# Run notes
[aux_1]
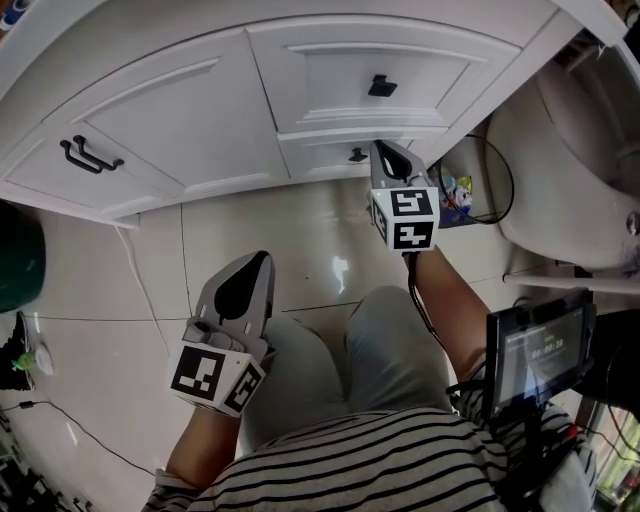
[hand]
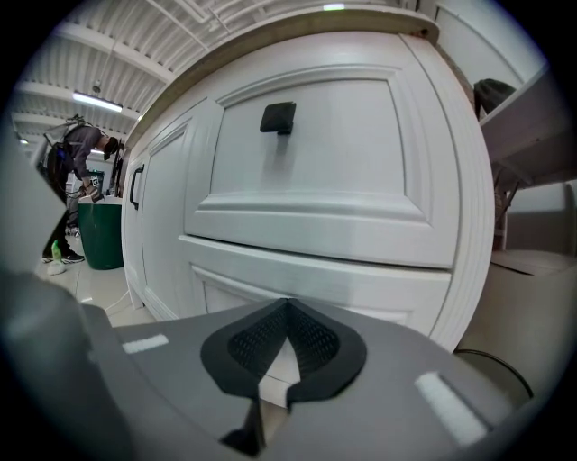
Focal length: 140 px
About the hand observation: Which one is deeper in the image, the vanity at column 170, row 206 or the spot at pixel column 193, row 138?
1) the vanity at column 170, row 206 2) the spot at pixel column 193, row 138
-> 1) the vanity at column 170, row 206
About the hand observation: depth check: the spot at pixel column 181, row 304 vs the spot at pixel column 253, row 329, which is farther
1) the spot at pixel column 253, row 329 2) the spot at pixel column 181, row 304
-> 2) the spot at pixel column 181, row 304
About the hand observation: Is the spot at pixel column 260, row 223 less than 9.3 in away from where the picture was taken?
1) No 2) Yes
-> 2) Yes
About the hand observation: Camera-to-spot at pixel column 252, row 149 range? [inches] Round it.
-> 5 in
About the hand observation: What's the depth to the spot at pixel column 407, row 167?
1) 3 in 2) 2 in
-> 1) 3 in
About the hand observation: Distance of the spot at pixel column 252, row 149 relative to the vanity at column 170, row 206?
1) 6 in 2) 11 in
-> 1) 6 in
